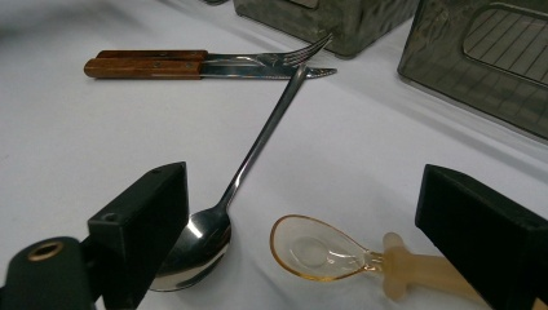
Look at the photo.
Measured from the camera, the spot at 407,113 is 18.8 cm away.
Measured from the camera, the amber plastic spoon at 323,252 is 13.0 cm away.
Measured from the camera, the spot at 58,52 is 27.3 cm away.
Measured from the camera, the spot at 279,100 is 20.3 cm away.
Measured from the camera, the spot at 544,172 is 15.3 cm away.
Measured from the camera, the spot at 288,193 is 15.3 cm away.
